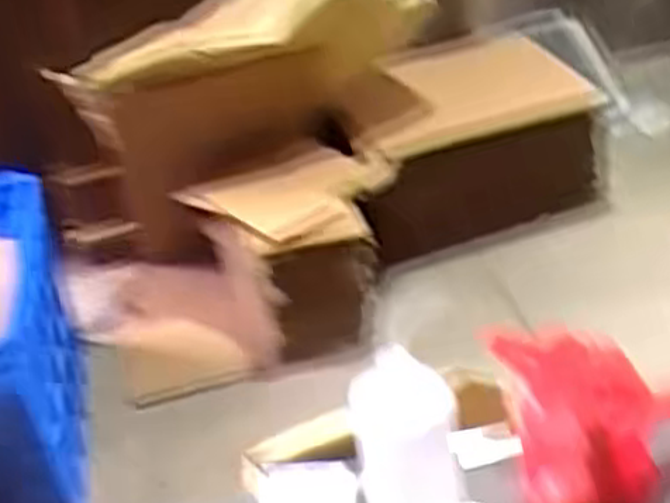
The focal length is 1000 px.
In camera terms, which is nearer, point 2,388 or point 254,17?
point 2,388

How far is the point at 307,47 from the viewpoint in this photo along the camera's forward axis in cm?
199.7

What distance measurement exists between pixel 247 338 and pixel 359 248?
0.32 metres

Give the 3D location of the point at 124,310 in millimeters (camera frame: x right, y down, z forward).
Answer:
(-436, 123, 2101)

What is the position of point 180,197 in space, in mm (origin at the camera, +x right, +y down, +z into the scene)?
(-301, -104, 1982)

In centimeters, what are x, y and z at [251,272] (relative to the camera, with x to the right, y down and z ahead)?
(-15.4, 3.9, 185.1)

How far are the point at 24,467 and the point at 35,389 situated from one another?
12.0 centimetres

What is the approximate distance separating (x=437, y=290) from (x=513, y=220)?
0.22m

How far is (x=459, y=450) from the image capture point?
1.07m

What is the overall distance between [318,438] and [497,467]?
8.16 inches

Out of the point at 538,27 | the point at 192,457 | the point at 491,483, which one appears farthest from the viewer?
the point at 538,27

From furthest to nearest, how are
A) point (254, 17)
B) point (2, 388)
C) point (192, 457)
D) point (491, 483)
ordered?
point (254, 17), point (192, 457), point (2, 388), point (491, 483)

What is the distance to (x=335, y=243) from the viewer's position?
179.3 centimetres

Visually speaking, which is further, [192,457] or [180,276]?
[180,276]

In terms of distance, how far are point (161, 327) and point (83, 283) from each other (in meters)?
0.23

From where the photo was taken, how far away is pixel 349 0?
73.05 inches

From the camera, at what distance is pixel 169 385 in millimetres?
1875

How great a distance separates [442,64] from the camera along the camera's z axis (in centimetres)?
217.8

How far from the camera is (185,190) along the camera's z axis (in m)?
1.97

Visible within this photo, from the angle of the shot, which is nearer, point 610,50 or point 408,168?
point 408,168

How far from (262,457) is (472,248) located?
3.523ft

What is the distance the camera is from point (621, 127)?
235.9cm

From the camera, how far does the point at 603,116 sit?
2356mm
